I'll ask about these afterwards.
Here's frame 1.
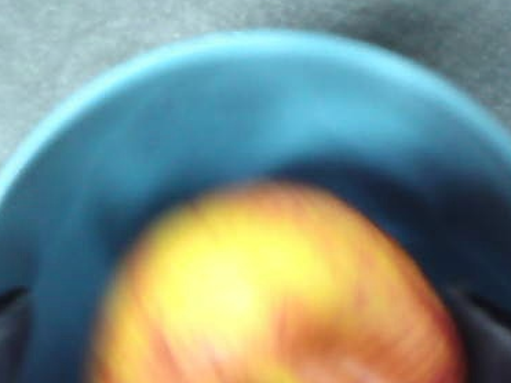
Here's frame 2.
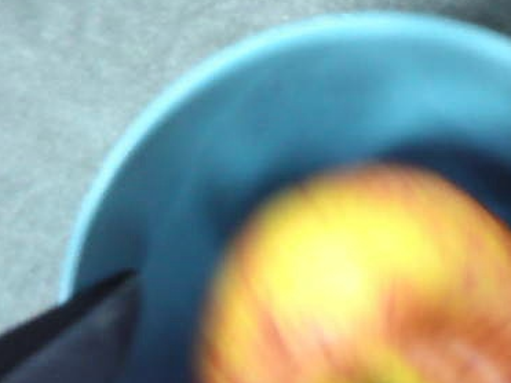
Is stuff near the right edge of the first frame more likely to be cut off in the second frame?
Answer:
Yes
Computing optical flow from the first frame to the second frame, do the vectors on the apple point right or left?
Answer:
Right
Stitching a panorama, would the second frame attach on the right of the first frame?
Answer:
No
